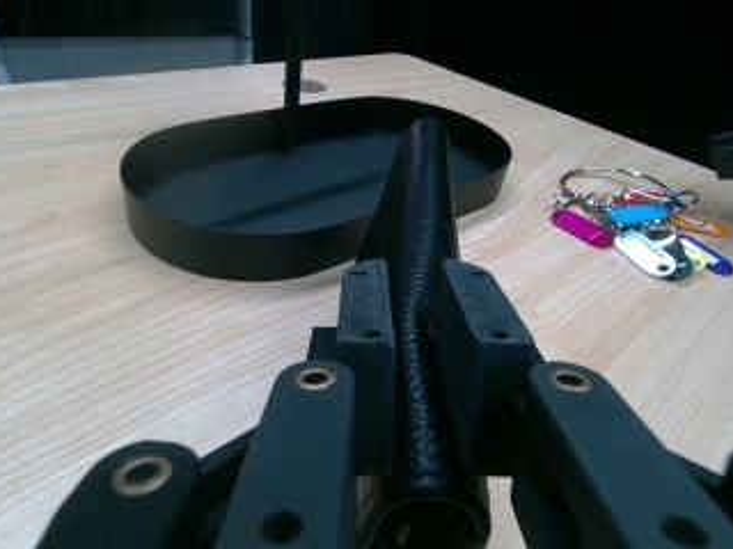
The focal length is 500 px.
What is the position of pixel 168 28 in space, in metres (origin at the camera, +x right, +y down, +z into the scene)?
(-0.673, -0.837, 1.677)

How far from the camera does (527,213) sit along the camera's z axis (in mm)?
377

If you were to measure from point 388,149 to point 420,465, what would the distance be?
379mm

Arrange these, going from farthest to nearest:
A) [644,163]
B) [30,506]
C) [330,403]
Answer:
[644,163] → [30,506] → [330,403]

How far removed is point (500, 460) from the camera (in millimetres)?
80

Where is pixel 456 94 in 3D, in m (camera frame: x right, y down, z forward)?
(0.110, -0.219, 0.606)

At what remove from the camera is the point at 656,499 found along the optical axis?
50mm

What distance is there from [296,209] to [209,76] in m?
0.294

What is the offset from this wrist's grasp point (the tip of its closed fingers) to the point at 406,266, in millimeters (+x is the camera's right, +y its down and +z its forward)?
(3, -10, 35)

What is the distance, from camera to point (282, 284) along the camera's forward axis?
10.56 inches

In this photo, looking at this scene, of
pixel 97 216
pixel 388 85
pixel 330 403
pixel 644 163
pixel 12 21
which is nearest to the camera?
pixel 330 403

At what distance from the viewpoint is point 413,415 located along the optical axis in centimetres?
9.0

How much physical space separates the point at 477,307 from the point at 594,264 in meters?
0.278

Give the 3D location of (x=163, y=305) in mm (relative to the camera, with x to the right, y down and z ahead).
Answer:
(-99, 15, 242)

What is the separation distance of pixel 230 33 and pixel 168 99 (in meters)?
1.424

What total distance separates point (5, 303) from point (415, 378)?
0.219m

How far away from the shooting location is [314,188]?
1.181 ft

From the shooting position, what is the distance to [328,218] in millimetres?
330

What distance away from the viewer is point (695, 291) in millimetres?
320

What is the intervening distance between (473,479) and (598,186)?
419 millimetres

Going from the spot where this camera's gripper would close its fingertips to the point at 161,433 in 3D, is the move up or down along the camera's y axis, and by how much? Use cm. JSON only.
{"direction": "down", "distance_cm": 5.2}

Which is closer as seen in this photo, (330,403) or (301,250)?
(330,403)

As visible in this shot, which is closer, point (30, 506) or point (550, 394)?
point (550, 394)

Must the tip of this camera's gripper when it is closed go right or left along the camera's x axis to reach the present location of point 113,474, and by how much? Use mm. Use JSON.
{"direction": "left", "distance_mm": 38}

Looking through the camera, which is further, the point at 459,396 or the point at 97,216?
the point at 97,216

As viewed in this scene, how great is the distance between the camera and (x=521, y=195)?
0.400 meters

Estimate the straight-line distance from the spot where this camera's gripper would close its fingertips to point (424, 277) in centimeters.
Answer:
3.0
